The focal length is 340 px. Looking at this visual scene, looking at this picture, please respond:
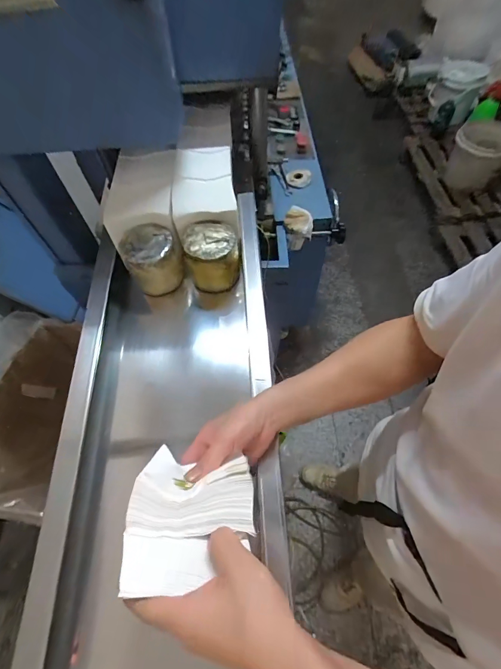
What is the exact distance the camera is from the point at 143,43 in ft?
2.01

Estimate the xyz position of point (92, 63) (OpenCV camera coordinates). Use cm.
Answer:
(-30.5, -52.5, 65.2)

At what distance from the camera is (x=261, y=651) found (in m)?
0.24

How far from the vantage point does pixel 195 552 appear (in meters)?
0.30

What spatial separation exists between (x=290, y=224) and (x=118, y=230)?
0.49 meters

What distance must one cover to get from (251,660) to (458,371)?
297 millimetres

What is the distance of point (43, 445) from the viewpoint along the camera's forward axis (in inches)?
32.72

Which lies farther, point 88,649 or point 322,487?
point 322,487

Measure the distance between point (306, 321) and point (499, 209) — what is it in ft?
4.19

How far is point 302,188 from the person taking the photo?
1045 mm

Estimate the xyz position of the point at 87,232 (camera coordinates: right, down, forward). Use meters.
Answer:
(-0.436, -0.273, 0.901)

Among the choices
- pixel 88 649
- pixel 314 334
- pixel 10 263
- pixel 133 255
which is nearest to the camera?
pixel 88 649

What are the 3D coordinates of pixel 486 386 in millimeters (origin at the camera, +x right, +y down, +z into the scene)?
(207, 45, 295)

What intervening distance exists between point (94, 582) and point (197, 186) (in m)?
0.68

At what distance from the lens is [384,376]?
43.9 cm

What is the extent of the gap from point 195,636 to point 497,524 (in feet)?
0.84

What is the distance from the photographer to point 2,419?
0.75 metres

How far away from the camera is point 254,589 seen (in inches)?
10.37

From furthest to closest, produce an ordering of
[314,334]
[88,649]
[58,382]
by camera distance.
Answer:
[314,334] → [58,382] → [88,649]

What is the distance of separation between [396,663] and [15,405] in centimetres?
139.4

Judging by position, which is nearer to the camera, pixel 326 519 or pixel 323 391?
pixel 323 391

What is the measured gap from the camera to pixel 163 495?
30.9cm

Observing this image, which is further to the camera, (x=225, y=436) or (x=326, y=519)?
(x=326, y=519)
